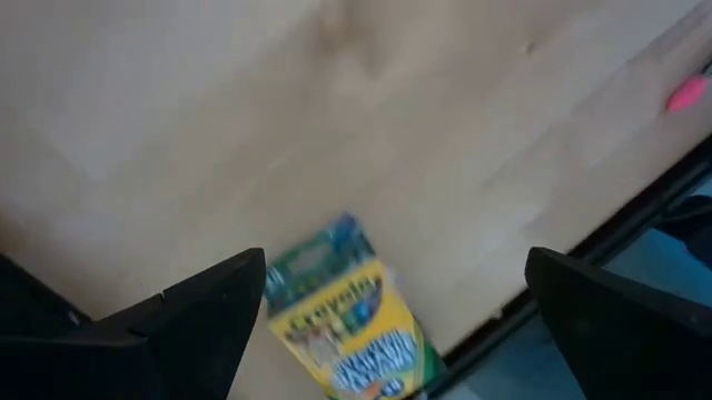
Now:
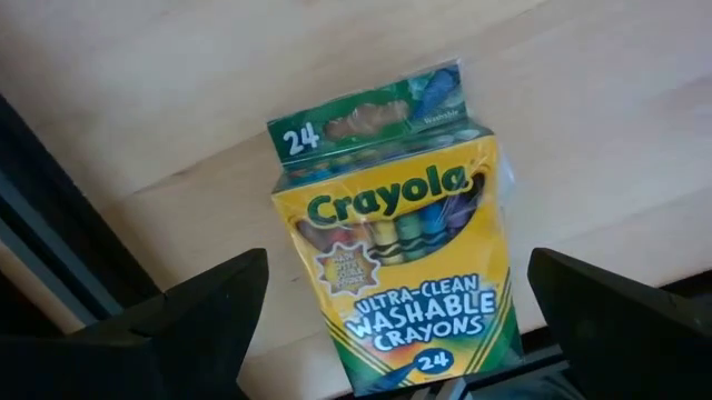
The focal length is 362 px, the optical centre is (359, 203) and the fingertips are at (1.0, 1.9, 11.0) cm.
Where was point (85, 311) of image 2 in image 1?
out of view
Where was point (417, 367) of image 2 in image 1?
[384, 394]
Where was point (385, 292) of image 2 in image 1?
[347, 355]
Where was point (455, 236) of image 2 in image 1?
[376, 312]
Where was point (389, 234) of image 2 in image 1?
[340, 325]
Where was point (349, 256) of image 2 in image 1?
[321, 343]
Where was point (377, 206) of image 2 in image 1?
[328, 312]
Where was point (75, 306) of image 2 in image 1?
out of view
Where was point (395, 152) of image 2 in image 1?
[329, 278]
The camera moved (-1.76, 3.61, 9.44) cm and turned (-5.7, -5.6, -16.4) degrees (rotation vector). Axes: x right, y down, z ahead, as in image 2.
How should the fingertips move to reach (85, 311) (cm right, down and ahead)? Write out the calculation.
Match in image 1: out of view, so can't triangulate
Estimated depth ≈ 15.3 cm
Right of the camera ≈ -11.8 cm
Down from the camera ≈ 4.6 cm
Offset = (right, down, depth) - fingertips = (-11.8, 4.6, 15.3) - (1.0, 1.9, 11.0) = (-12.8, 2.7, 4.3) cm
Between the fingers? no
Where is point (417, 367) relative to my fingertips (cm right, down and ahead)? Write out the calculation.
Match in image 1: (384, 394)
Lens distortion: small
Corrected for the turn = (384, 394) rotated by (5.7, 5.6, 16.4) degrees = (369, 355)
Parallax in x = 369 - 417 = -48 px
Pixels from centre = 369 - 359 = 10 px
Depth = (focal length × move right - pixels from centre × move ahead) / parallax = (362 × (-1.76) - 10 × 9.44) / (-48) = (-637.12 - 94.4) / (-48) = -731.52 / (-48) = 15.2 cm
Right of the camera = (x - centre x) × depth / focal length = (417 - 359) × 15.2 / 362 = 2.4 cm
Down from the camera = (y - centre y) × depth / focal length = (367 - 203) × 15.2 / 362 = 6.9 cm
Offset = (right, down, depth) - fingertips = (2.4, 6.9, 15.2) - (1.0, 1.9, 11.0) = (1.4, 5.0, 4.2) cm
Between the fingers? no
